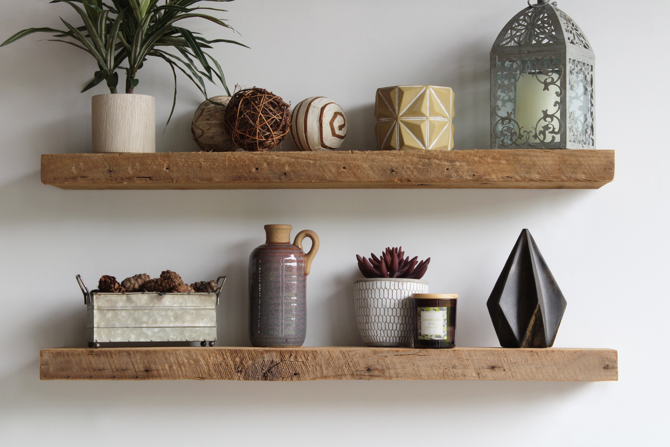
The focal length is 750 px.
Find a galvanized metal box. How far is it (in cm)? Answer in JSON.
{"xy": [151, 316], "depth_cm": 134.4}
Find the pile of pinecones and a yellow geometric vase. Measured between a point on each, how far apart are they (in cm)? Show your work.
Pile of pinecones: pixel (154, 285), depth ≈ 135.9 cm
Yellow geometric vase: pixel (415, 118), depth ≈ 134.9 cm
Difference in the image plane ≈ 55.6 cm
Depth difference = 135.9 - 134.9 = 1.0 cm
Total distance = √(difference in the image plane² + depth difference²) = √(55.6² + 1.0²) = 55.6 cm
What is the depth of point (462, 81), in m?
1.47
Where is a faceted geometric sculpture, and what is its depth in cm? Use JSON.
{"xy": [526, 299], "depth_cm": 135.2}
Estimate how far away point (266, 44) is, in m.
1.48
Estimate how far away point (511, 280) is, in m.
1.36
